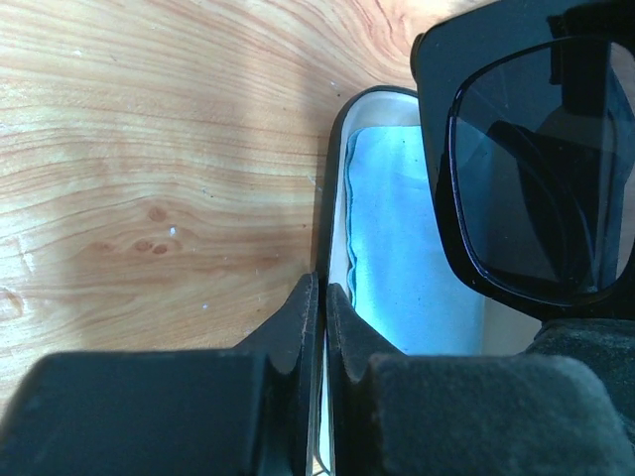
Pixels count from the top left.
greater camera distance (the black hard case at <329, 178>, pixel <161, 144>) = black hard case at <329, 178>
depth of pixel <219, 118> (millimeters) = 133
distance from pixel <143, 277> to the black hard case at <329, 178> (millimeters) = 76
